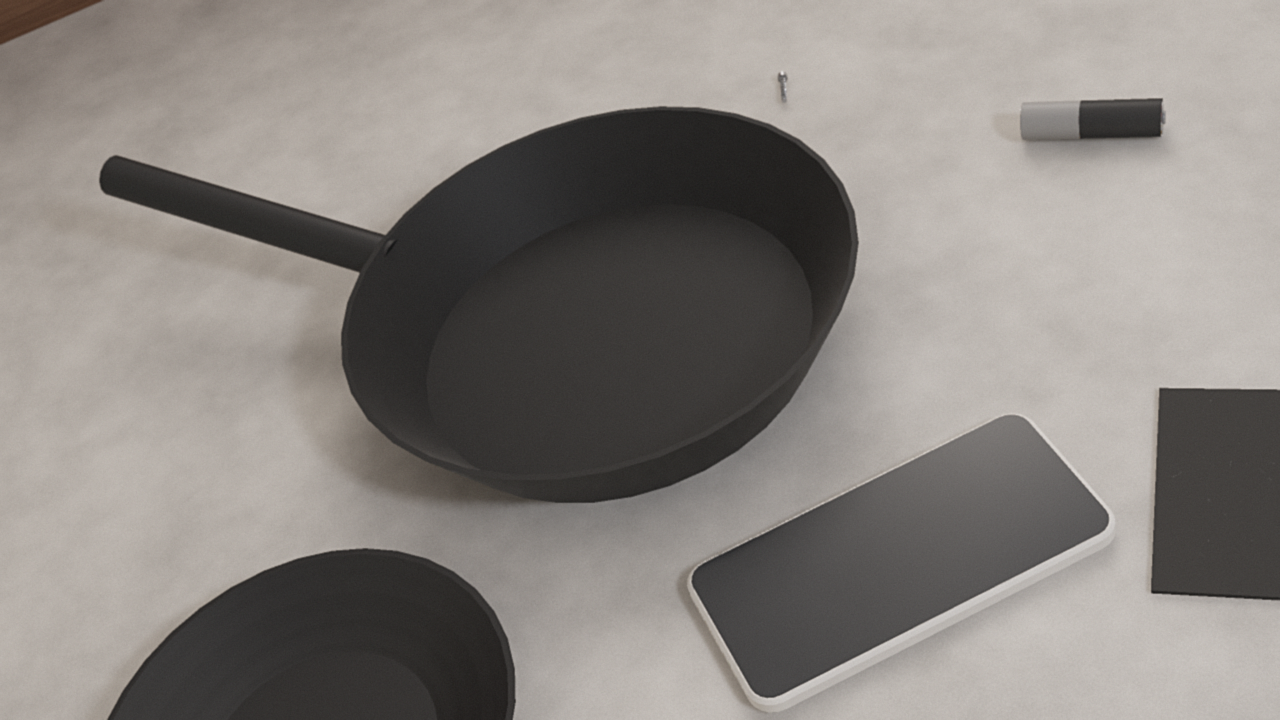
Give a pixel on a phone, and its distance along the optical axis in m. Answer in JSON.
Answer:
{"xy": [897, 560], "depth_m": 0.624}

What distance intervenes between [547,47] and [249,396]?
0.944 feet

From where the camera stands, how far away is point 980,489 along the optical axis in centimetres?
63.7

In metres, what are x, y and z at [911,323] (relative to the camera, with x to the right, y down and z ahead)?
(0.121, -0.016, 0.721)

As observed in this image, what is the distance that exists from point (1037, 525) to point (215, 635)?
1.101 ft

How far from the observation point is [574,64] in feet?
3.049

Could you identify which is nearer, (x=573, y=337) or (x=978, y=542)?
(x=978, y=542)

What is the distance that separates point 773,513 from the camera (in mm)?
665

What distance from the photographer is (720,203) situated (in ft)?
2.624

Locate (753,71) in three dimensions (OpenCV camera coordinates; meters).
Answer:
(0.062, -0.157, 0.882)

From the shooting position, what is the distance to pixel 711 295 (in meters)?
0.760

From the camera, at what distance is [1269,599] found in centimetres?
58.2

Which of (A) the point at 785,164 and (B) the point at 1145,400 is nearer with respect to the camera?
(B) the point at 1145,400

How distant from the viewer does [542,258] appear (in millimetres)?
809

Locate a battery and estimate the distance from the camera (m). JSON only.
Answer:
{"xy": [1092, 119], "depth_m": 0.764}

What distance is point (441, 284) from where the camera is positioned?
2.615 ft

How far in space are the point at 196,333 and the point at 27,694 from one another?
0.217 meters

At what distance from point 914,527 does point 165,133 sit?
0.569 metres

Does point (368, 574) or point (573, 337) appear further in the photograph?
point (573, 337)
